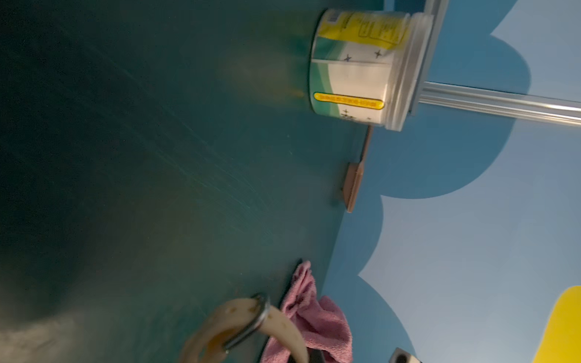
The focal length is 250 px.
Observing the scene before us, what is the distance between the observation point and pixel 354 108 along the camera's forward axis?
0.216m

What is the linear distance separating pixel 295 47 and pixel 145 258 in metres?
0.159

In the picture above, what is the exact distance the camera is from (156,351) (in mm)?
129

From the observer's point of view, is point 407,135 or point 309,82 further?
point 407,135

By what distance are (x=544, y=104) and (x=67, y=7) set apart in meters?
0.751

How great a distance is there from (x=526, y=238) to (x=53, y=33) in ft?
2.437

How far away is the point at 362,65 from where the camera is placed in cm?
19.3

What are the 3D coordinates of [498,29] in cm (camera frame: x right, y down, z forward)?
(34.6, -23.3, 42.7)

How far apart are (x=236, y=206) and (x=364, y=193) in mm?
525

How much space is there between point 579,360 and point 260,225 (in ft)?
2.428

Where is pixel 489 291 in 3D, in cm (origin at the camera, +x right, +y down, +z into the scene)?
(45.3, 23.5, 51.4)

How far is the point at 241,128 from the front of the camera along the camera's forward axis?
0.154 metres

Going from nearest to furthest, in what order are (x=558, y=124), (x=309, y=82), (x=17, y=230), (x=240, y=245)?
(x=17, y=230) → (x=240, y=245) → (x=309, y=82) → (x=558, y=124)

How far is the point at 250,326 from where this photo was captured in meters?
0.076

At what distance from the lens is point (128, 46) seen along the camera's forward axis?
9.0 centimetres

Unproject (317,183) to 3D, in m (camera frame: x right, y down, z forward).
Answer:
(0.036, 0.005, 0.333)

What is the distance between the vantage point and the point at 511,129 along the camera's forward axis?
0.552 meters

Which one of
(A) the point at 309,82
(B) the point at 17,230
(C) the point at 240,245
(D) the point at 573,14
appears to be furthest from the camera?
(D) the point at 573,14

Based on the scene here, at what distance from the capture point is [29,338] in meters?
0.077

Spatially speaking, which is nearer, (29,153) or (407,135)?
(29,153)

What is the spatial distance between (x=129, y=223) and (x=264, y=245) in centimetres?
13.5

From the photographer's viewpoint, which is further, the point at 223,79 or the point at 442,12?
the point at 442,12

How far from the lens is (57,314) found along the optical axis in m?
0.083
